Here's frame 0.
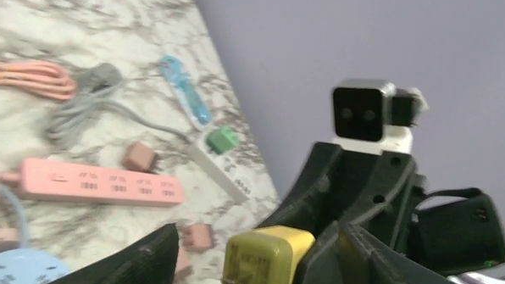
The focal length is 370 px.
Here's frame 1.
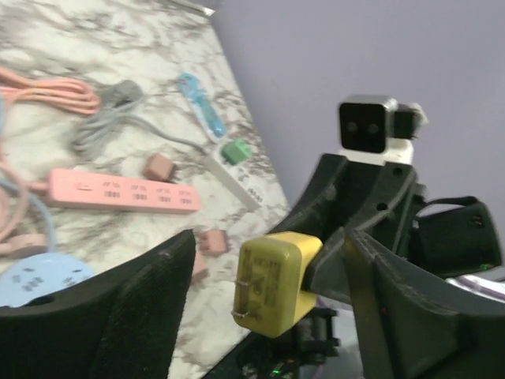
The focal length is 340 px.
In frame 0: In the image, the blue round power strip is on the left.
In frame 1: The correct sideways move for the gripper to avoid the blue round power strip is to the right.
